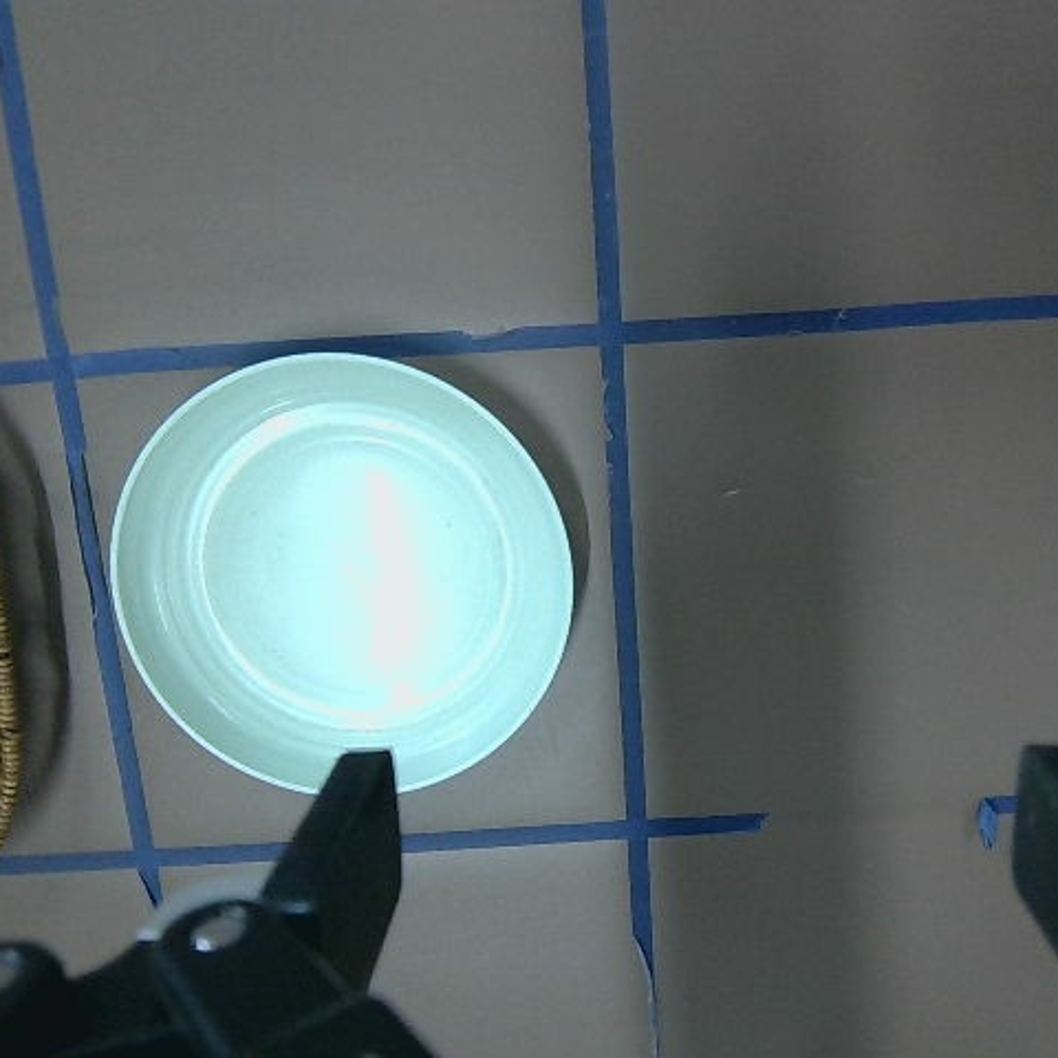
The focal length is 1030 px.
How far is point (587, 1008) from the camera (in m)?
0.522
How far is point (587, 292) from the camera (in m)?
0.442
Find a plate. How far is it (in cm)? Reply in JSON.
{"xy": [340, 567], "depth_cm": 46.1}
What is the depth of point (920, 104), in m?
0.429
